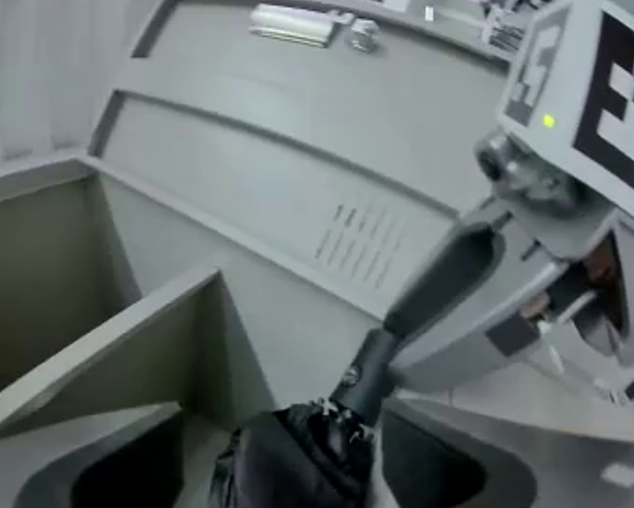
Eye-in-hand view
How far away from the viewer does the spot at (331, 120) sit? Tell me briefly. The distance from the camera to the spot at (331, 120) is 22.2 centimeters.
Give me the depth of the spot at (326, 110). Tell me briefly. The estimated depth of the spot at (326, 110) from the camera is 22.3 centimeters.
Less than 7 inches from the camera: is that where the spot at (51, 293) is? No
